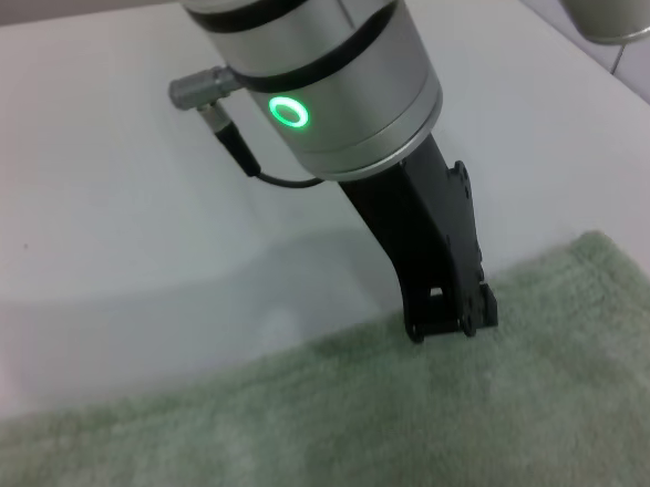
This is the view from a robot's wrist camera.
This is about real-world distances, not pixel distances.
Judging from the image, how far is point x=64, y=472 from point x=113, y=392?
1.6 inches.
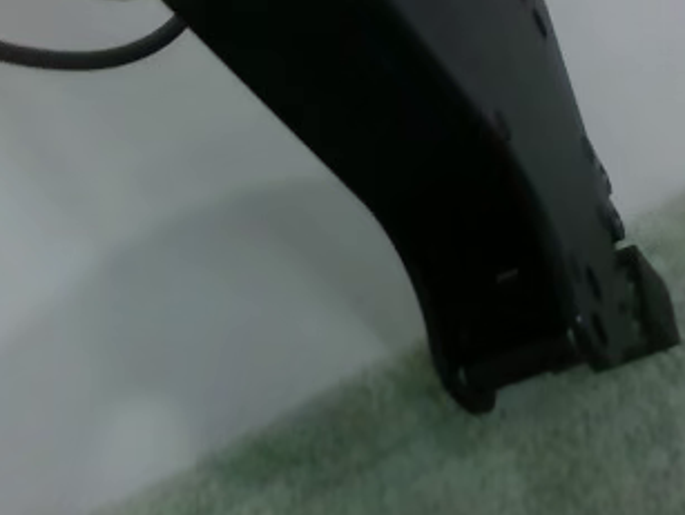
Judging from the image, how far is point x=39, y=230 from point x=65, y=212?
0.3 inches.
